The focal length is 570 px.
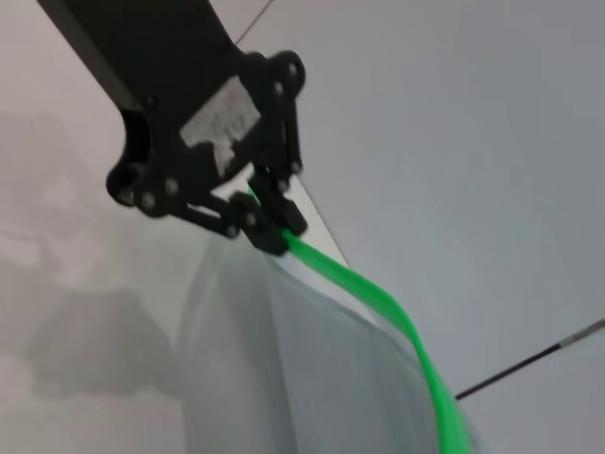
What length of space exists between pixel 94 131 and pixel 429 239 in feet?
0.837

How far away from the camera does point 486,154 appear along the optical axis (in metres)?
0.419

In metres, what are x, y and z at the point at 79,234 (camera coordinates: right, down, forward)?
(-0.126, 0.003, 0.317)

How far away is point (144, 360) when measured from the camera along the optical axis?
30.2 cm

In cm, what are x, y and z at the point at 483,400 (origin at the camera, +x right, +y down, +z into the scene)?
(13.0, 12.8, 43.0)

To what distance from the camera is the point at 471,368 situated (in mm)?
434

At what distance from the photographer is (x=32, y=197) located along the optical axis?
1.017ft

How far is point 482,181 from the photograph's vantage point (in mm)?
421

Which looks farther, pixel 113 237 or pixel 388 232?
pixel 388 232

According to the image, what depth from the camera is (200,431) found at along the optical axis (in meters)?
0.300

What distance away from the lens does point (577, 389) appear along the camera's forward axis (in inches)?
15.39

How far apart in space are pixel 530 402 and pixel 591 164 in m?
0.171

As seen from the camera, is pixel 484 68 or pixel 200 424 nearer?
pixel 200 424

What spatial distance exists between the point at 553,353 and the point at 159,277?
0.887 feet

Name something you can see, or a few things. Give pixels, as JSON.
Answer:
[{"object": "zipper", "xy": [379, 298]}, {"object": "bag", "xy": [303, 379]}]

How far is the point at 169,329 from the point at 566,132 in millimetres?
286

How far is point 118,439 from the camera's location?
270mm
